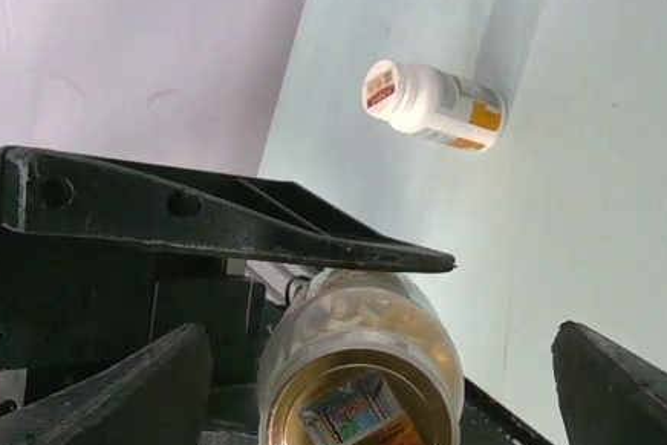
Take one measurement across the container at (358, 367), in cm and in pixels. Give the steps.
True size ≈ 4.0 cm
Edges: (259, 401), (462, 401)
Size in pixels = 462 - 259 = 203 px
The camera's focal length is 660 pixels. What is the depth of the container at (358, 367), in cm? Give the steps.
Distance = focal length × true size / size in pixels = 660 × 4.0 / 203 = 13.0 cm
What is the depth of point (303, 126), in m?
0.719
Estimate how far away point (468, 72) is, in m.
0.533
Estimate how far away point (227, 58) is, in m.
0.756
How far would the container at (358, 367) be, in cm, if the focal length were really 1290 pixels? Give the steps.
Distance = focal length × true size / size in pixels = 1290 × 4.0 / 203 = 25.4 cm
